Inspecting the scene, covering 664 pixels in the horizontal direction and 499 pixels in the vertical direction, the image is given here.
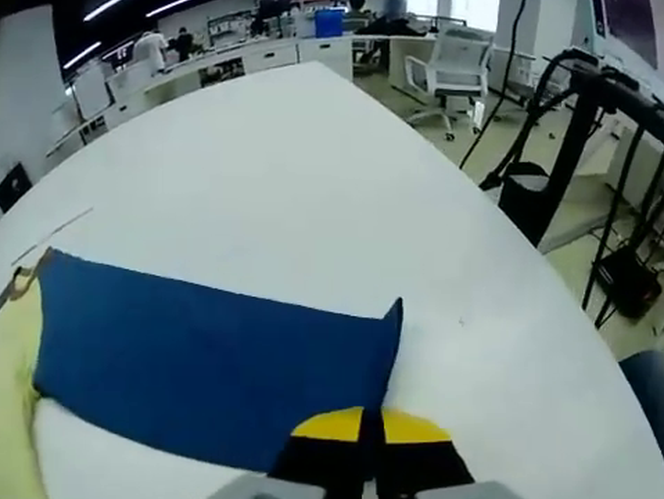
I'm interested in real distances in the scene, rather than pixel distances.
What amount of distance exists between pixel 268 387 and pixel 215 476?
58 millimetres

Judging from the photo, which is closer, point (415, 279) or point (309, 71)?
point (415, 279)

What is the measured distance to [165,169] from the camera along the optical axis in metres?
0.356

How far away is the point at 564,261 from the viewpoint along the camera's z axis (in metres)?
1.091

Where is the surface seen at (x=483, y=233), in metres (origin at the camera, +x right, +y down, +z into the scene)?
(0.112, -0.014, 0.198)

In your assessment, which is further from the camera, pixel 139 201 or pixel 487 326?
pixel 139 201

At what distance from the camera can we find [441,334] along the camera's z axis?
147 mm

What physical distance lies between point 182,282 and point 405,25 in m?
2.532

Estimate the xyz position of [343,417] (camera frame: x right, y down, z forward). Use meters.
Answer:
(0.003, 0.059, 0.091)

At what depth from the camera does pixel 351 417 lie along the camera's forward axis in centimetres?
9.1

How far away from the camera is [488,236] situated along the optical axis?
196mm

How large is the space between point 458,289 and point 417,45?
288.8 centimetres

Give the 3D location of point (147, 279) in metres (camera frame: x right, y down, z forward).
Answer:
(-0.151, 0.020, 0.203)

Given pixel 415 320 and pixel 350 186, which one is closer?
pixel 415 320

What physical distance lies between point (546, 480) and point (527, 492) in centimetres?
1.3

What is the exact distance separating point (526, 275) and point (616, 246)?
6.074 ft

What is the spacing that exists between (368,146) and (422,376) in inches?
10.04

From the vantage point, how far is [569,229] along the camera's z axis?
1.235 metres

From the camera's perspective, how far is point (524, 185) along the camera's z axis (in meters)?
1.032

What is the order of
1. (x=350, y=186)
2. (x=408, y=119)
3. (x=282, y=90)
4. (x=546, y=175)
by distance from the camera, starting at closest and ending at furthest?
1. (x=350, y=186)
2. (x=282, y=90)
3. (x=546, y=175)
4. (x=408, y=119)

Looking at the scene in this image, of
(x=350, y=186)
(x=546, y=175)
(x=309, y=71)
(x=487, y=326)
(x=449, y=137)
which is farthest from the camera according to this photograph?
(x=449, y=137)

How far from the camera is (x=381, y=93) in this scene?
2937mm

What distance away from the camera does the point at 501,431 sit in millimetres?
103
